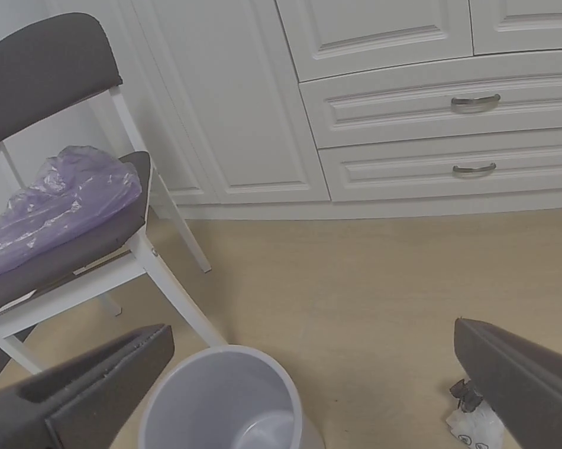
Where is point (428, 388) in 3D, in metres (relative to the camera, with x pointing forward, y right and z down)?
(0.507, 0.263, 0.313)

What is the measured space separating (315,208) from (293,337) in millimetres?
410

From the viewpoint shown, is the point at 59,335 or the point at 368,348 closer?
the point at 368,348

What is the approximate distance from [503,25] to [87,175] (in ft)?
2.64

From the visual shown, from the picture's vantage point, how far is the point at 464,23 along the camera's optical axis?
45.9cm

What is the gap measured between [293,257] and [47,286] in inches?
24.42

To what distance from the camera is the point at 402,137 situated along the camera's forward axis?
675 millimetres

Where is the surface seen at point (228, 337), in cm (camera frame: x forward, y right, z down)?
(75.0, -13.0, 27.9)

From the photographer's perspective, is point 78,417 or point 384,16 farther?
point 384,16

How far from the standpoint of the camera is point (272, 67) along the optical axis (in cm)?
66.9

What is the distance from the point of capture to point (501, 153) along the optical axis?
609mm

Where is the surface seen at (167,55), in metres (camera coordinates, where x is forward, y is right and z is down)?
(0.736, -0.320, -0.448)

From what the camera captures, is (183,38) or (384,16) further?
(183,38)

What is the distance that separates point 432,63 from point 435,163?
0.843 feet

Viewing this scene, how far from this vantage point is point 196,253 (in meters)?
0.91

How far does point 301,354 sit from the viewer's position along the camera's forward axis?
2.157ft

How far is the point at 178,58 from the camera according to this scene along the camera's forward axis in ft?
2.40

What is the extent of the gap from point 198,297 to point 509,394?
2.927 feet

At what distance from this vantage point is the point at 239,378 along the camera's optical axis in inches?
18.77

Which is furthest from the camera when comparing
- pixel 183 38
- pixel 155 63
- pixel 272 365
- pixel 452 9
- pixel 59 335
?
pixel 59 335

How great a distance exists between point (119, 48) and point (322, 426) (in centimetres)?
107.6

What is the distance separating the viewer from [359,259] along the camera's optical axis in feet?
2.65

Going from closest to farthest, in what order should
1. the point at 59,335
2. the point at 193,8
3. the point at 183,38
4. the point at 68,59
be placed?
the point at 68,59, the point at 193,8, the point at 183,38, the point at 59,335
